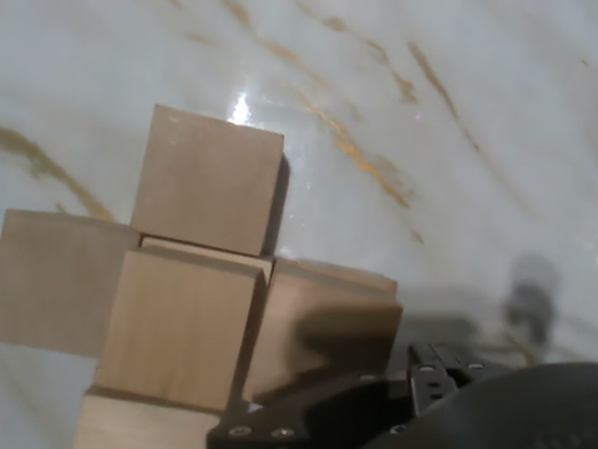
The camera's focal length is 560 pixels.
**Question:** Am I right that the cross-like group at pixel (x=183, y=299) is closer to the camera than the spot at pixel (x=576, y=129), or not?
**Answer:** yes

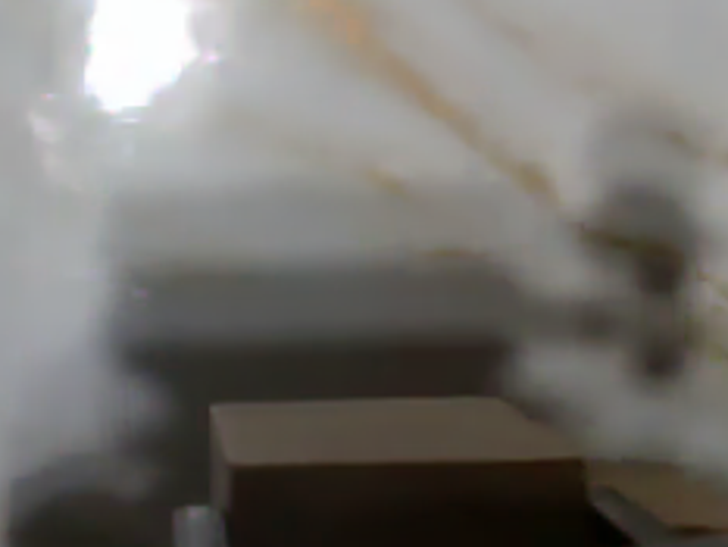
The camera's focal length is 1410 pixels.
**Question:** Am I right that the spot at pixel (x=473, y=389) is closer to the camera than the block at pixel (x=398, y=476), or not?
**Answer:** no

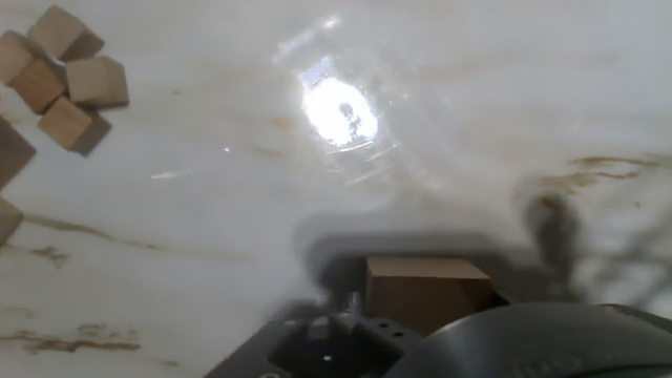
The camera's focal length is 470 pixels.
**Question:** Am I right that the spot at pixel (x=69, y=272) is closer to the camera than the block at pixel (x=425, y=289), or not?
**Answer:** no

